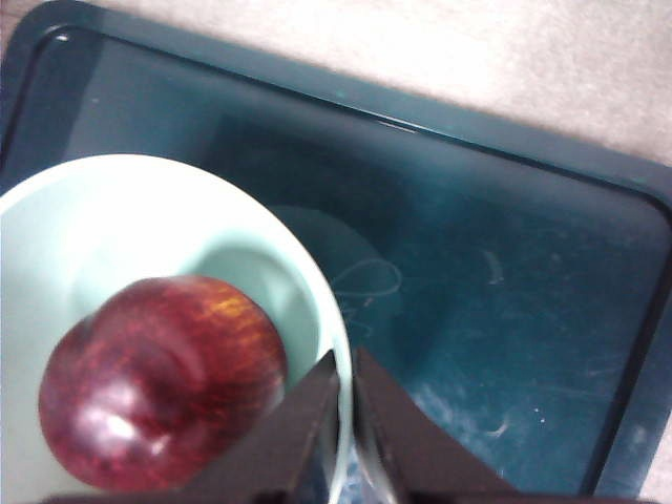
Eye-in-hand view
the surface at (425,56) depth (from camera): 163 mm.
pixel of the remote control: Not visible.
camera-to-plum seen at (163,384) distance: 112 mm.
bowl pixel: (105,219)
